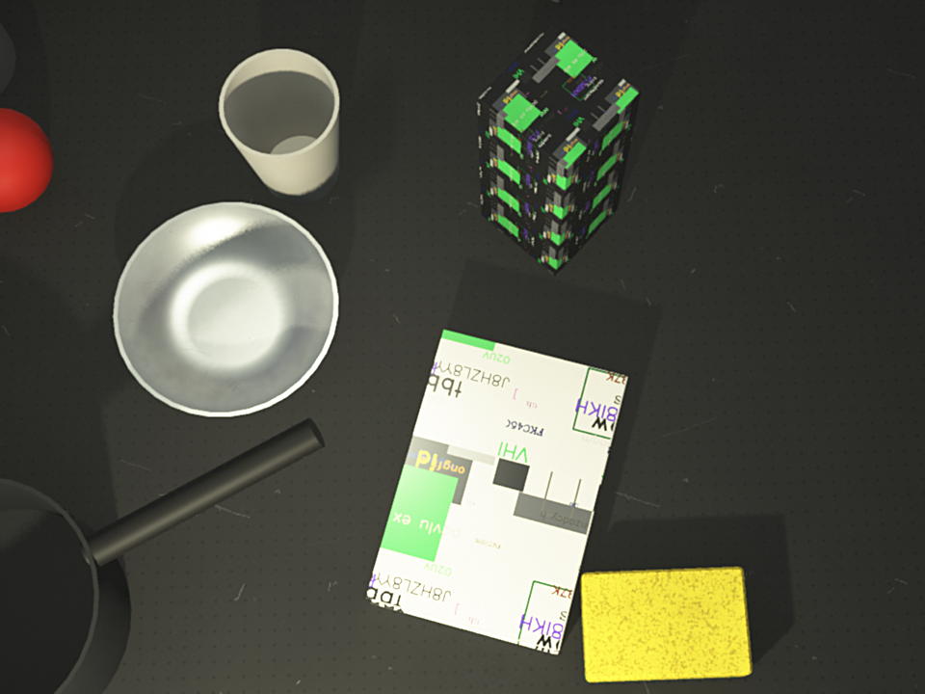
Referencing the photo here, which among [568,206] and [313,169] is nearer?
[568,206]

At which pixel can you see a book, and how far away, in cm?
(498, 492), 100.2 cm

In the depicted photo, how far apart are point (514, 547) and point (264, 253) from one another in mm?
293

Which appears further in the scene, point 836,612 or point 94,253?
point 94,253

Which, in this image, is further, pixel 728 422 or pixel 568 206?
pixel 728 422

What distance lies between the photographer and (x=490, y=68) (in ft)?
3.712

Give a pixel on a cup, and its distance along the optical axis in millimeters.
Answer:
[285,121], 1093 millimeters

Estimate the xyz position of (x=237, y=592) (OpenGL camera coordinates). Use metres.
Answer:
(-0.160, -0.174, -1.019)

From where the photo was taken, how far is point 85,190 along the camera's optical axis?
1111mm

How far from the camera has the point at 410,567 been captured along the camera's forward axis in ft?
3.244

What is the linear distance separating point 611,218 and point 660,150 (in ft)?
0.223

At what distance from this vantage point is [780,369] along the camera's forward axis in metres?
1.055

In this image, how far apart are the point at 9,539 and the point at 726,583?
50.8cm

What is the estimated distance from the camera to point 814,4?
3.740 ft

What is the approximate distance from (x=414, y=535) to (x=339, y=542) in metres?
0.065

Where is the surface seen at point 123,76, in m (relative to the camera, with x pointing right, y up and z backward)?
(-0.268, 0.214, -1.138)

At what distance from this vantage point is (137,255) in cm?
105.5

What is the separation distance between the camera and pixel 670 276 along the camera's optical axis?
1.078m

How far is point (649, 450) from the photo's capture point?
1.041 m
